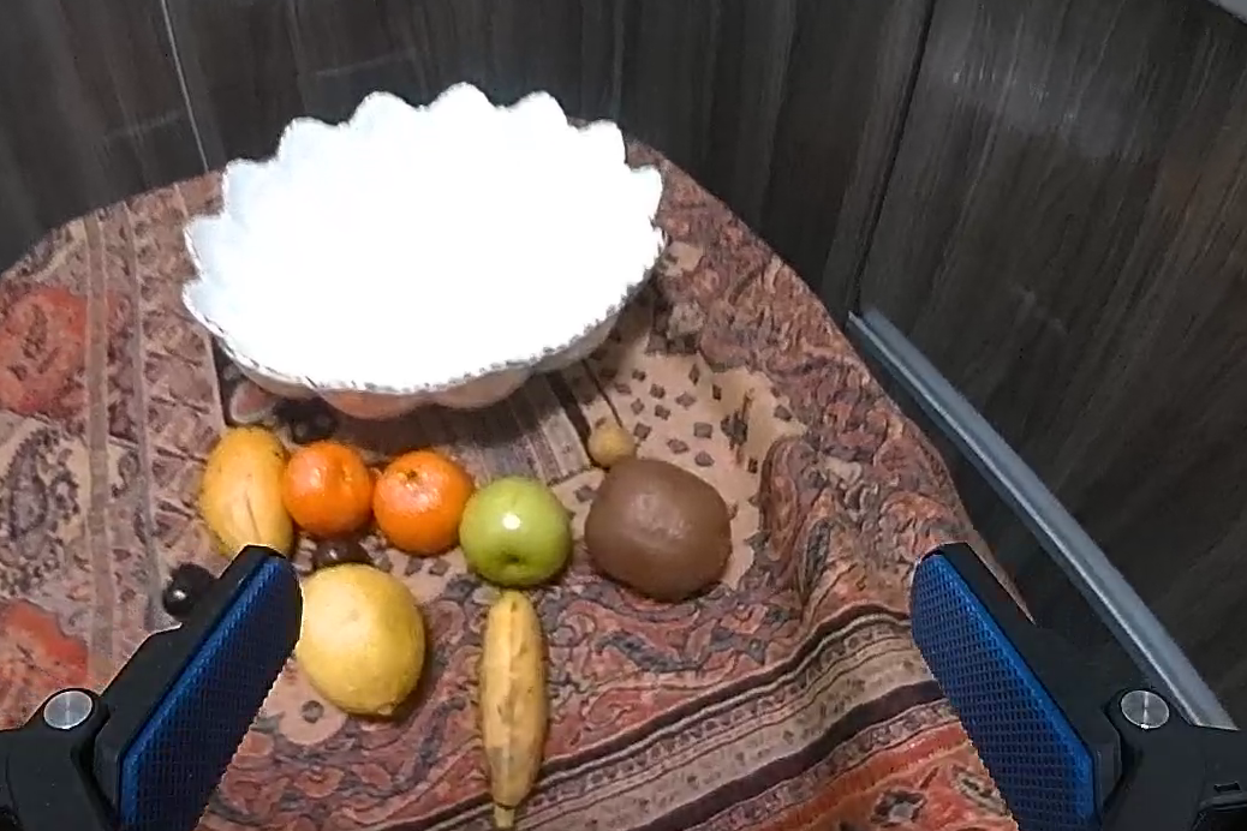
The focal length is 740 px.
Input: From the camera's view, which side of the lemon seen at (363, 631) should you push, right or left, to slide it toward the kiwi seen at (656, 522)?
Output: left
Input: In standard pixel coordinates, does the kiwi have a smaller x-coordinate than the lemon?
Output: no
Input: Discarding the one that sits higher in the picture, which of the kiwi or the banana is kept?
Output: the banana
